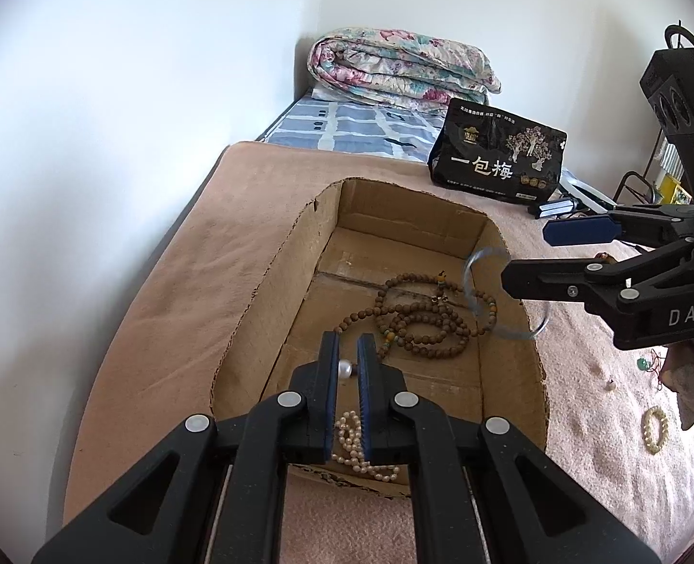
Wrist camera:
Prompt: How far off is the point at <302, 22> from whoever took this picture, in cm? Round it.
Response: 76 centimetres from the camera.

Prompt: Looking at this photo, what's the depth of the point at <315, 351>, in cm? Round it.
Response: 21 centimetres, roughly.

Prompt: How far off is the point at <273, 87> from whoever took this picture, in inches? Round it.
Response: It's about 25 inches away.

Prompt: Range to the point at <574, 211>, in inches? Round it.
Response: I'd estimate 19 inches.

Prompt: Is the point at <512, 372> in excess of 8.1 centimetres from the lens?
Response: yes

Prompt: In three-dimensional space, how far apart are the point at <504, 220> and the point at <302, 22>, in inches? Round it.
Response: That's roughly 39 inches.

